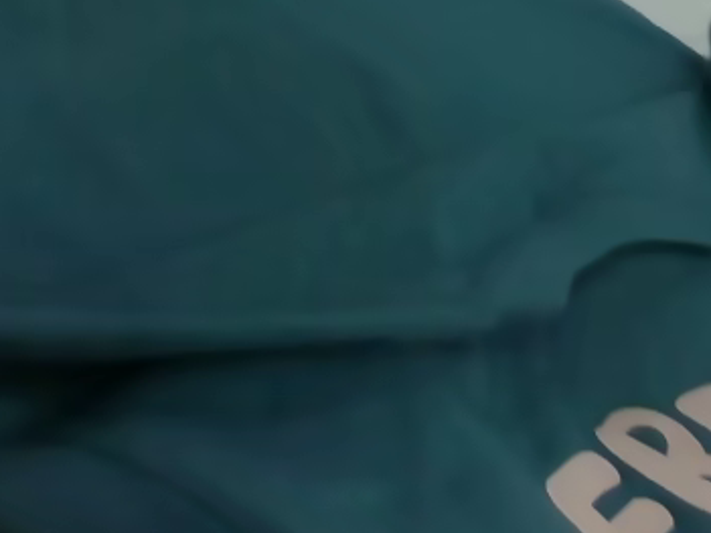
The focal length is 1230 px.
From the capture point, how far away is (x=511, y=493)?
1.154ft

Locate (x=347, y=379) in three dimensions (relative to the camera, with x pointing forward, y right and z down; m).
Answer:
(0.356, -0.002, 0.033)

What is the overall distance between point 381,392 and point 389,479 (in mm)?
31

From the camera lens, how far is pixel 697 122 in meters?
0.580

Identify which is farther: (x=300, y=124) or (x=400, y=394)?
(x=300, y=124)

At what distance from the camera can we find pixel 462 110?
506mm

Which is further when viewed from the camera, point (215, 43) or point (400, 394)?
point (215, 43)

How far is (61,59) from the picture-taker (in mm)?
420

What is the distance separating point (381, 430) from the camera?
13.71 inches

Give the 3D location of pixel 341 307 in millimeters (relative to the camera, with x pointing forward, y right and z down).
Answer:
(381, -4, 13)

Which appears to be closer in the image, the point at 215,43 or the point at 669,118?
the point at 215,43

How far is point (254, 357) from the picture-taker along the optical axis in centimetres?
34.3

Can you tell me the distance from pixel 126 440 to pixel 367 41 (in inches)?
10.47

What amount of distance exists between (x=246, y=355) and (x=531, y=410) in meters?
0.095

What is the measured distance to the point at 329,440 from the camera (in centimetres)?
33.6

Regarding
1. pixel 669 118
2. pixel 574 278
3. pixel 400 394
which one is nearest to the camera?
pixel 400 394

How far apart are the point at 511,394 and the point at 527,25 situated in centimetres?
26.3

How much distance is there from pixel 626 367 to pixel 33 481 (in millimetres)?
214

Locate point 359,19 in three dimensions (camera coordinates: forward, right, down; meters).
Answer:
(0.531, 0.002, -0.107)

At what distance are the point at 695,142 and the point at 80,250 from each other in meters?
0.317

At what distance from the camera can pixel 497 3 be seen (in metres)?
0.599

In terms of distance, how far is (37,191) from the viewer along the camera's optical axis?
14.38 inches

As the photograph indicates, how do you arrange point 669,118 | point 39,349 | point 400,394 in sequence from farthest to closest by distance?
point 669,118 > point 400,394 > point 39,349
